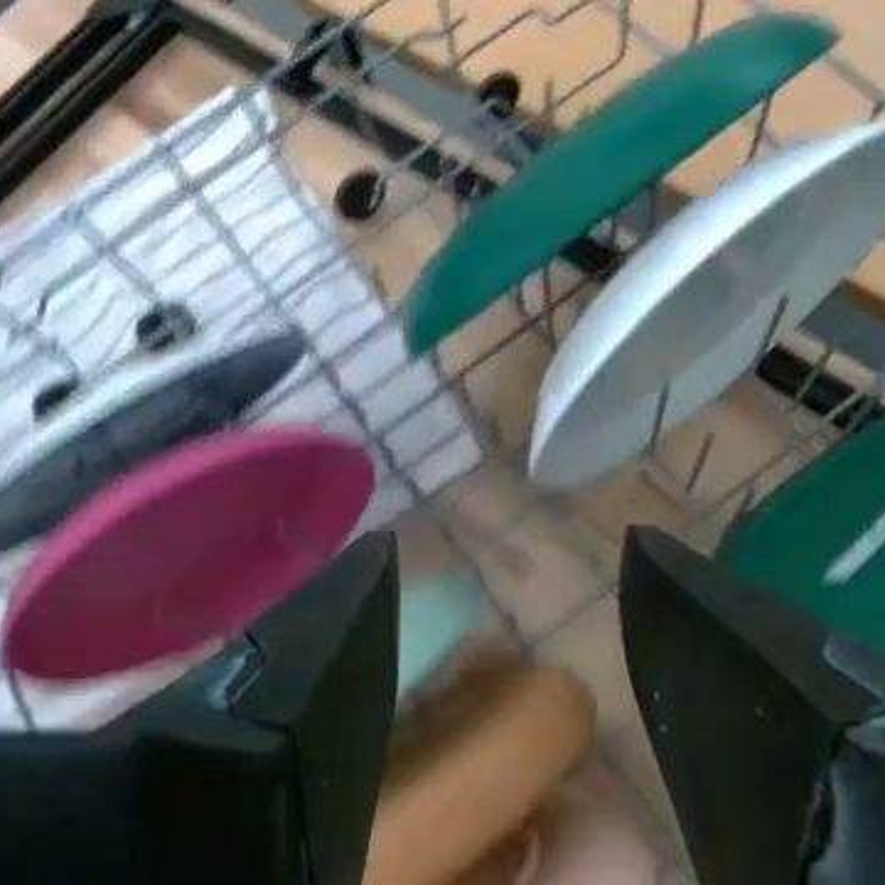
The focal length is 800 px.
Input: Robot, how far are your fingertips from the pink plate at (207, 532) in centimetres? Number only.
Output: 27
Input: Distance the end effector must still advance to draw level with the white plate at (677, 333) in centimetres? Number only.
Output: 27
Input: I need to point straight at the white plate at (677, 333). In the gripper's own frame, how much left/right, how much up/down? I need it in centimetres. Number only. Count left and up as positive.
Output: [-10, -3]
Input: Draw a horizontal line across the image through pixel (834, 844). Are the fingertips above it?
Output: yes
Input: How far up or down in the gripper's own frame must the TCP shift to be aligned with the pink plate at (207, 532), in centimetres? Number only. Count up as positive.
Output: -11
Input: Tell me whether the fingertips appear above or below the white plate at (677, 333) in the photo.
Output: below
